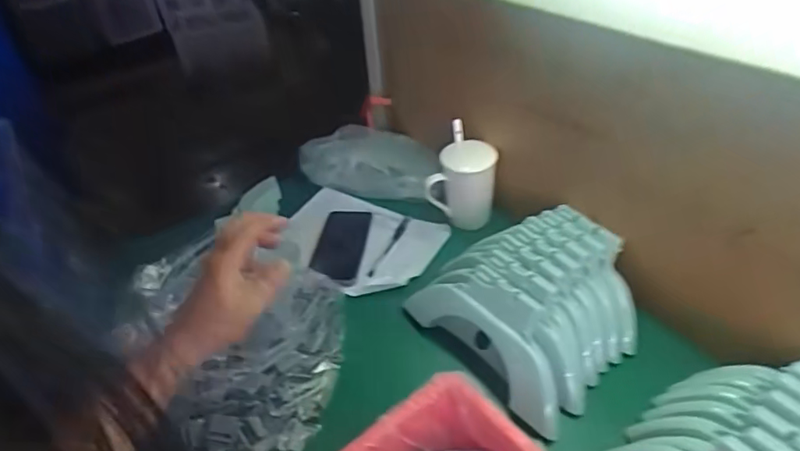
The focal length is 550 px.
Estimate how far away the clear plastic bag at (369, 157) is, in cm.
99.8
